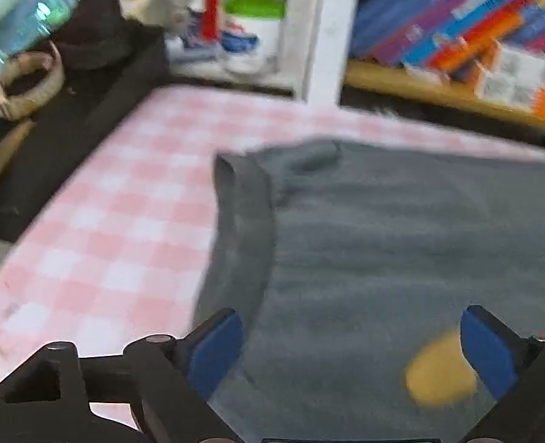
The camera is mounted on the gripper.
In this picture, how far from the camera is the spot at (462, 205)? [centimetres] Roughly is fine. Depth: 38 cm.
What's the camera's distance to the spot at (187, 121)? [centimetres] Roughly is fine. It's roughly 49 cm from the lens.
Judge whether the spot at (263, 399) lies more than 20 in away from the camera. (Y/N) N
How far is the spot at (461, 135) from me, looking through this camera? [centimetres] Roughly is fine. Maybe 54 cm.
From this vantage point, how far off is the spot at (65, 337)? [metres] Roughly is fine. 0.25 m.
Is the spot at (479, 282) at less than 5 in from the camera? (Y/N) N
